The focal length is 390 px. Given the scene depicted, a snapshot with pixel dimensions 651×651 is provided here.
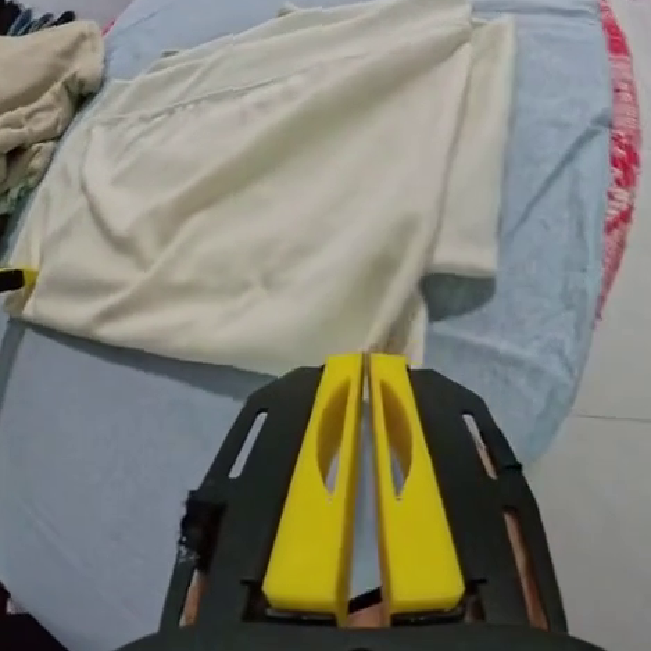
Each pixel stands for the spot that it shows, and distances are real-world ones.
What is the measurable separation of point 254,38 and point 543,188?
362 mm

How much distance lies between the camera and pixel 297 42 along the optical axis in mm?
350

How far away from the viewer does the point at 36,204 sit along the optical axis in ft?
1.465

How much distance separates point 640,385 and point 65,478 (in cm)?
46.7

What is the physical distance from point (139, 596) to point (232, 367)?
20.6 cm

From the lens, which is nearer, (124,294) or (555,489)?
(555,489)

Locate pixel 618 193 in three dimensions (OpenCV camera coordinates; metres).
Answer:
(0.175, -0.087, 0.188)

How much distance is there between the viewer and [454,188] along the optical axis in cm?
21.6

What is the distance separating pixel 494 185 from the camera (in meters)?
0.207

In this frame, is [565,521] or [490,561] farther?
[565,521]

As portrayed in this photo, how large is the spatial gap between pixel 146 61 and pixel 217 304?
20.73 inches

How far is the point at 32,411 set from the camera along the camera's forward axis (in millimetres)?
369

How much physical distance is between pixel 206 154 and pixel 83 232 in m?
0.163

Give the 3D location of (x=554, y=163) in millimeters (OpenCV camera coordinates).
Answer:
(139, -106, 206)

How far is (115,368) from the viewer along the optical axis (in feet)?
1.031

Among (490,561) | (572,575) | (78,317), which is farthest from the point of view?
(78,317)

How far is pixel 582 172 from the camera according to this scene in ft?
0.648

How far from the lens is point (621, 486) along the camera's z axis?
15.1 centimetres

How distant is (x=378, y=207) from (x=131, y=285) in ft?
0.697

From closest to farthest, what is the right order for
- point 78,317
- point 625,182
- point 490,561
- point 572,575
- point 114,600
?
1. point 490,561
2. point 572,575
3. point 625,182
4. point 114,600
5. point 78,317

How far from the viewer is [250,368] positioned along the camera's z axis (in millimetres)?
252

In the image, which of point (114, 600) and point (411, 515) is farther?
point (114, 600)

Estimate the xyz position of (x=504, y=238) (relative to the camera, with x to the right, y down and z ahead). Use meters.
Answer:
(0.102, -0.053, 0.207)
